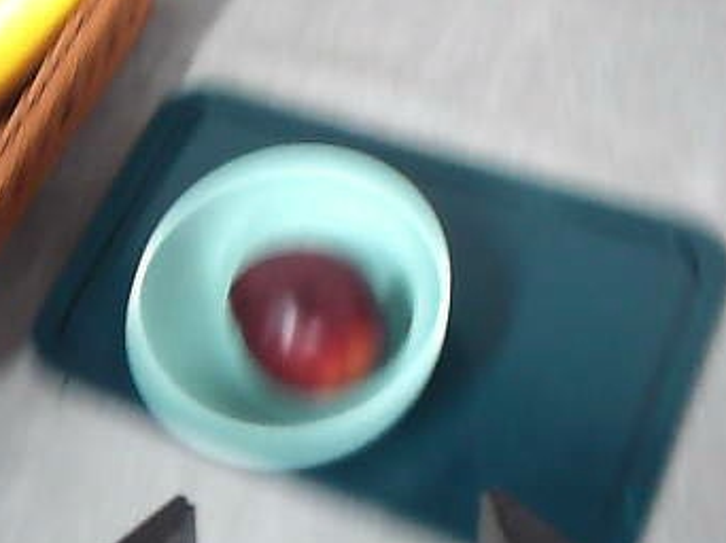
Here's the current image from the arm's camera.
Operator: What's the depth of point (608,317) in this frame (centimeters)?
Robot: 38.7cm.
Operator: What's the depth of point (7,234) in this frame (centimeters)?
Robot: 44.4cm.
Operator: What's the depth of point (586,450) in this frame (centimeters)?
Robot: 36.6cm.
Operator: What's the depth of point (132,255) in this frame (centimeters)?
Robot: 43.3cm.
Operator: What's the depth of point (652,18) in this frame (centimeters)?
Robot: 44.8cm.
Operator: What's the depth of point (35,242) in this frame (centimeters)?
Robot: 44.5cm.
